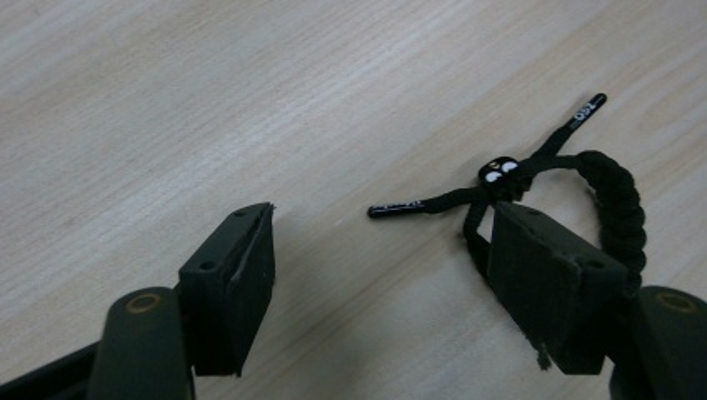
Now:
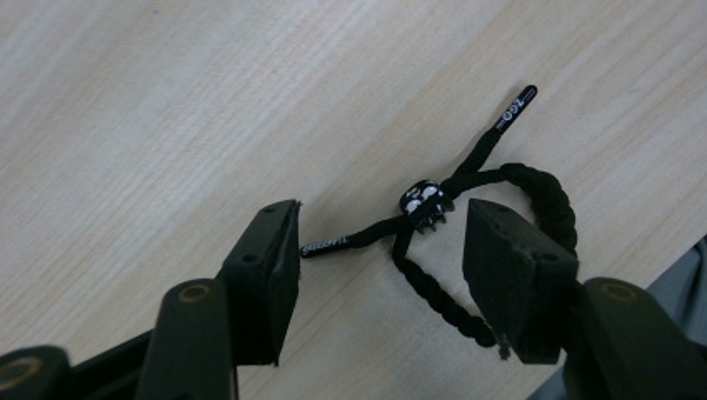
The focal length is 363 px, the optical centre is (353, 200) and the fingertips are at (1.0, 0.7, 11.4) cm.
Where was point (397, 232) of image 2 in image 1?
[472, 202]
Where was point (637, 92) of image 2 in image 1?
[689, 122]
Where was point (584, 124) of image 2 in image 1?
[644, 140]
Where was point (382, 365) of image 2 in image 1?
[433, 357]
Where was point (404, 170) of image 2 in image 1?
[480, 150]
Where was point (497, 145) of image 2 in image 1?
[567, 143]
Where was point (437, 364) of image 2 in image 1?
[491, 364]
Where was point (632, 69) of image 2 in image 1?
[686, 100]
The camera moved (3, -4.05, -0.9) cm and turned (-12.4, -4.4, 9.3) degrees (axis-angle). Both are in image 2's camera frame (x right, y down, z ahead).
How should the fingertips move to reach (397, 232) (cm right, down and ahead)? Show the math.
Match in image 1: (472, 202)
Lens distortion: small
Corrected for the turn = (472, 202) rotated by (12.4, 4.4, -9.3) degrees = (500, 98)
Disparity in y = 98 − 232 = -134 px
Pixels from centre = 98 − 200 = -102 px
Depth = (focal length × move down − pixels from centre × move ahead) ÷ disparity = (363 × (-4.05) − (-102) × (-0.9)) ÷ (-134) = (-1470.15 − 91.8) ÷ (-134) = -1561.95 ÷ (-134) = 11.7 cm
Right of the camera = (x − centre x) × depth ÷ focal length = (397 − 353) × 11.7 ÷ 363 = 1.4 cm
Down from the camera = (y − centre y) × depth ÷ focal length = (232 − 200) × 11.7 ÷ 363 = 1.0 cm
Offset = (right, down, depth) − fingertips = (1.4, 1.0, 11.7) − (1.0, 0.7, 11.4) = (0.4, 0.3, 0.3) cm
Would closing now pinch that exact spot? yes
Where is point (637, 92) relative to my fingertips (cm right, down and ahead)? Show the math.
Match in image 1: (689, 122)
Lens distortion: small
Corrected for the turn = (689, 122) rotated by (12.4, 4.4, -9.3) degrees = (755, -44)
Disparity in y = -44 − 92 = -136 px
Pixels from centre = -44 − 200 = -244 px
Depth = (focal length × move down − pixels from centre × move ahead) ÷ disparity = (363 × (-4.05) − (-244) × (-0.9)) ÷ (-136) = (-1470.15 − 219.6) ÷ (-136) = -1689.75 ÷ (-136) = 12.4 cm
Right of the camera = (x − centre x) × depth ÷ focal length = (637 − 353) × 12.4 ÷ 363 = 9.7 cm
Down from the camera = (y − centre y) × depth ÷ focal length = (92 − 200) × 12.4 ÷ 363 = -3.7 cm
Offset = (right, down, depth) − fingertips = (9.7, -3.7, 12.4) − (1.0, 0.7, 11.4) = (8.7, -4.4, 1.0) cm
Would closing now pinch that exact spot? no
